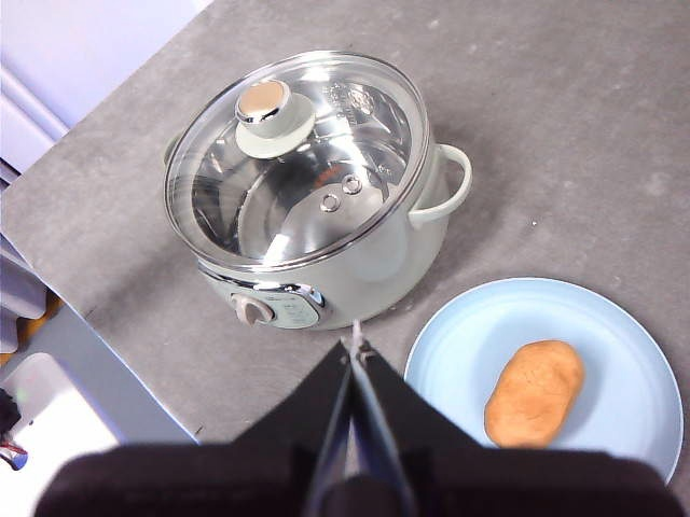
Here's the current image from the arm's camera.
[request] Is the steamer at (367, 260) nearer the camera than the spot at (516, 64), or is it the reverse?
[reply] That would be the steamer at (367, 260).
[request] Check whether the distance from the camera to the plate at (636, 377) exceeds 48 cm. True or false?
[reply] False.
[request] What's the range from the camera to the spot at (525, 502) (centimetres)?
[reply] 5.3 cm, roughly.
[request] I need to know which is nearer the camera, the spot at (16, 194) or the potato at (534, 393).
[reply] Should be the potato at (534, 393).
[request] Please determine how far apart the steamer at (367, 260) and the plate at (636, 377) are. Use centimetres.
[reply] About 22.6 cm apart.
[request] Please tell me the depth of the spot at (51, 337) as seen from the camera. Use centimetres.
[reply] Maybe 163.1 cm.
[request] Which is closer to the camera if you compare the spot at (474, 421) and the spot at (106, 232)?
[reply] Going with the spot at (474, 421).
[request] Estimate the camera's range to the spot at (214, 185). Use centimetres.
[reply] I'd estimate 46.8 cm.
